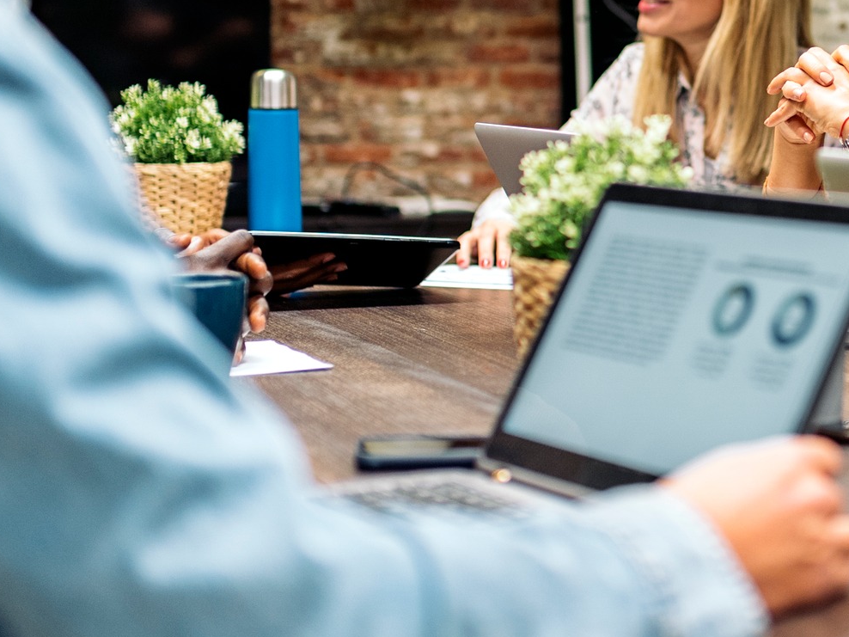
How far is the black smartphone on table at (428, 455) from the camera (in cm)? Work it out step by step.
Edge pixels: (354, 455), (484, 450)
Physical size ≈ 9.1 cm
Size in the image = √((484 - 354)² + (455 - 450)²) = 130 px
Focal length ≈ 2050 px
Distance from the camera = focal length · physical size / size in the image = 2050 · 9.1 / 130 = 143.5 cm
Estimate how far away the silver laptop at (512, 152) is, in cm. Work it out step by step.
Edge pixels: (477, 139), (571, 139)
Physical size ≈ 12.8 cm
Size in the image = 571 - 477 = 94 px
Distance from the camera = focal length · physical size / size in the image = 2050 · 12.8 / 94 = 279.1 cm
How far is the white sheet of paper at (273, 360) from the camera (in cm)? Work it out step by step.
Edge pixels: (229, 373), (329, 365)
Physical size ≈ 9.7 cm
Size in the image = √((329 - 229)² + (373 - 365)²) = 100 px
Distance from the camera = focal length · physical size / size in the image = 2050 · 9.7 / 100 = 198.8 cm
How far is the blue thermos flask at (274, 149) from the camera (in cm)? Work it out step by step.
Edge pixels: (274, 68), (274, 230)
Physical size ≈ 22.8 cm
Size in the image = 230 - 68 = 162 px
Distance from the camera = focal length · physical size / size in the image = 2050 · 22.8 / 162 = 288.5 cm
